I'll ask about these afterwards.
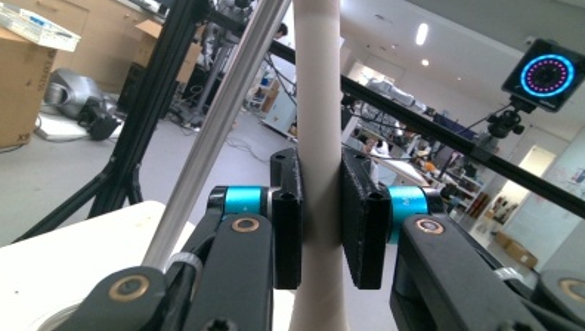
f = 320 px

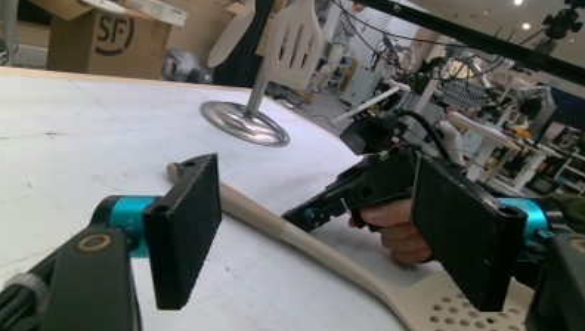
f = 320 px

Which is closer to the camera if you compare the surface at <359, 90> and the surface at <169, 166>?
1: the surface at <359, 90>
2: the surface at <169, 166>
2
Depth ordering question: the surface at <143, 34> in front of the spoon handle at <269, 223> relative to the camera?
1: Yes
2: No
2
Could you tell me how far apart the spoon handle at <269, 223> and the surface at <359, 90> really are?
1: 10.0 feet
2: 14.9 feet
2
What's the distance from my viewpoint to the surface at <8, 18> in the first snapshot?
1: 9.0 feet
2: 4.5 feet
2
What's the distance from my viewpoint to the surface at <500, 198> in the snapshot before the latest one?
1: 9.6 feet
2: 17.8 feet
2
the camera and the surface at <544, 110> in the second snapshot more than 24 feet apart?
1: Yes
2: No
2
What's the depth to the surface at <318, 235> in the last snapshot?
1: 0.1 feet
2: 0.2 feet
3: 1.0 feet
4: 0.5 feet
3
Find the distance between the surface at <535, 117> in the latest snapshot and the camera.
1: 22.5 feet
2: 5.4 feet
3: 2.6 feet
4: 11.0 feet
4
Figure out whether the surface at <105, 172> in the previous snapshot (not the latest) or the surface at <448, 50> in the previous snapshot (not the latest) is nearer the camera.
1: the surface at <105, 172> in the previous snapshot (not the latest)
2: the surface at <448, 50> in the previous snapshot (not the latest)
1
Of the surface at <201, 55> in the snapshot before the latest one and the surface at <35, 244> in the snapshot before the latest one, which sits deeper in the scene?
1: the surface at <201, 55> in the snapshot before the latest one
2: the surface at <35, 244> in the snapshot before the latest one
1
